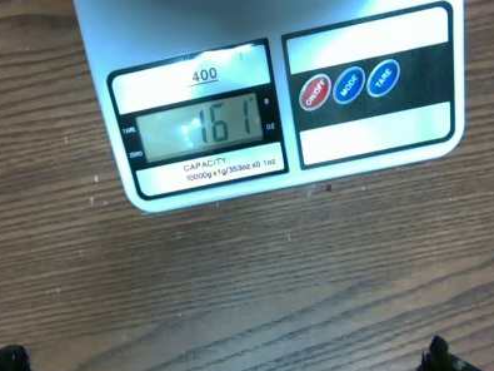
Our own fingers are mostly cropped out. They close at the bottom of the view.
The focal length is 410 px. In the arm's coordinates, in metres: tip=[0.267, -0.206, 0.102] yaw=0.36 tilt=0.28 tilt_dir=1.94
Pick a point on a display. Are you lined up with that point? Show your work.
Display: at (196, 129)
Where the gripper would land: (232, 255)
Gap right in the image ≈ -0.016 m
Gap up in the image ≈ 0.059 m
Image right, in the arm's axes = (cos(yaw), sin(yaw)) = (cos(0.36), sin(0.36)) = (0.936, 0.352)
Image up, in the arm's axes = (-sin(yaw), cos(yaw)) = (-0.352, 0.936)
Move = gap right · image right + gap up · image up = -0.016 · (0.936, 0.352) + 0.059 · (-0.352, 0.936) = (-0.036, 0.050) m
Target = tip + move = (0.267, -0.206) + (-0.036, 0.050) = (0.231, -0.156) m
Distance to move = √((-0.036)² + 0.050²) = 0.062 m
Lined up (within 0.02 m)? 0.062 ≥ 0.02, so no
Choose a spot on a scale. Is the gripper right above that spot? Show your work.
Scale: at (269, 94)
Where the gripper would land: (232, 255)
Gap right in the image ≈ 0.014 m
Gap up in the image ≈ 0.075 m
Image right, in the arm's axes = (cos(yaw), sin(yaw)) = (cos(0.36), sin(0.36)) = (0.936, 0.352)
Image up, in the arm's axes = (-sin(yaw), cos(yaw)) = (-0.352, 0.936)
Move = gap right · image right + gap up · image up = 0.014 · (0.936, 0.352) + 0.075 · (-0.352, 0.936) = (-0.013, 0.075) m
Target = tip + move = (0.267, -0.206) + (-0.013, 0.075) = (0.254, -0.131) m
Distance to move = √((-0.013)² + 0.075²) = 0.076 m
Lined up (within 0.02 m)? 0.076 ≥ 0.02, so no
